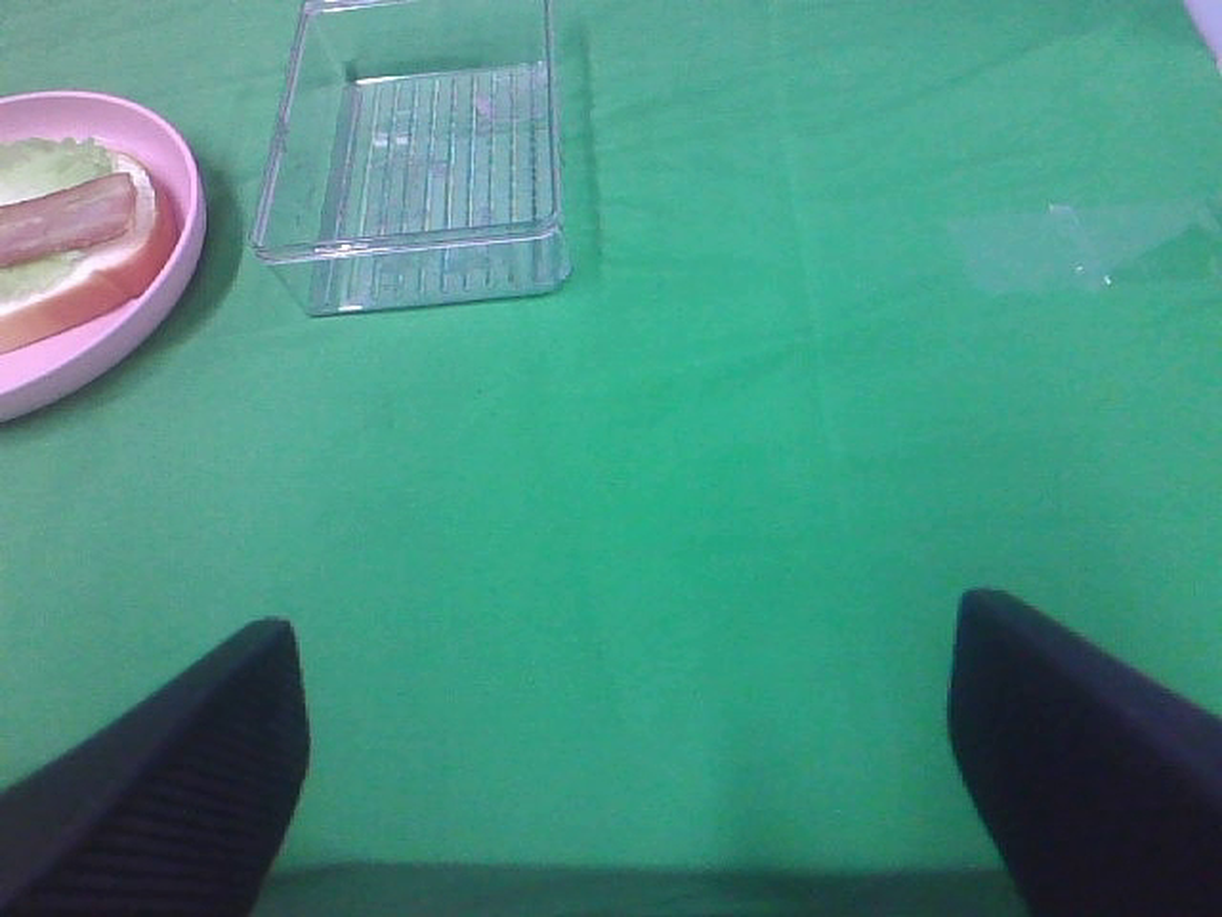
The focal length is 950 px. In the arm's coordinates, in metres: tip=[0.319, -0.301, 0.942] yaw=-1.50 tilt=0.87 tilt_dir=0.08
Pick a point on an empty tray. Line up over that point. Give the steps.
Empty tray: at (409, 239)
Where the gripper would land: (608, 842)
Offset right in the image ~ -0.082 m
Offset up in the image ~ 0.233 m
Image right, in the arm's axes = (cos(yaw), sin(yaw)) = (cos(-1.50), sin(-1.50)) = (0.071, -0.997)
Image up, in the arm's axes = (-sin(yaw), cos(yaw)) = (0.997, 0.071)
Move = offset right * image right + offset up * image up = -0.082 * (0.071, -0.997) + 0.233 * (0.997, 0.071) = (0.226, 0.098) m
Target = tip + move = (0.319, -0.301) + (0.226, 0.098) = (0.545, -0.203) m
Distance to move = sqrt(0.226**2 + 0.098**2) = 0.246 m
Lined up before the move (within 0.02 m)? 0.246 >= 0.02, so no
